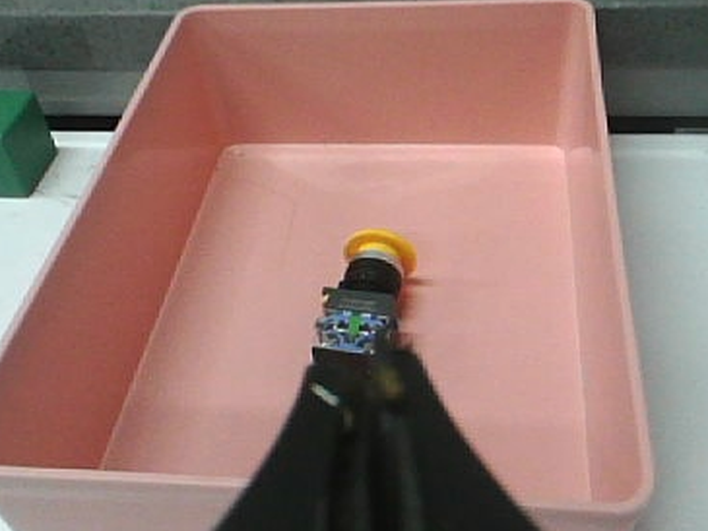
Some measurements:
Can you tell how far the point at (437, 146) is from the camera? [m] 0.592 metres or so.
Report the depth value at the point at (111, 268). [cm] Maybe 45.6 centimetres.
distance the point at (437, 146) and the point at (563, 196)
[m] My estimate is 0.087 metres.
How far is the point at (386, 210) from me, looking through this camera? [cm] Depth: 55.7 centimetres.
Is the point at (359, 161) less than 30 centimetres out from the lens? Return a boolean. False
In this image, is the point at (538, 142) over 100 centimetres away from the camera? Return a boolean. False
